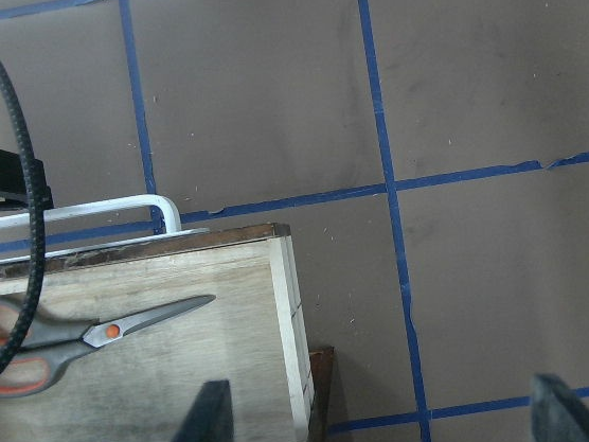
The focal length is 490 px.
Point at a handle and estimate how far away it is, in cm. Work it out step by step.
Pixel: (36, 369)
Endpoints: (42, 347), (50, 386)
Size in pixels = √((50 − 42)² + (386 − 347)²) = 40 px
Physical size ≈ 3.1 cm
Depth = focal length × physical size ÷ size in pixels = 490 × 3.1 ÷ 40 = 38.0 cm
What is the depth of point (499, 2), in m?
0.49
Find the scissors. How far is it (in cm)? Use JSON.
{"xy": [55, 342], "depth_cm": 37.8}
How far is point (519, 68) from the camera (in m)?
0.50
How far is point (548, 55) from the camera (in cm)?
49.6
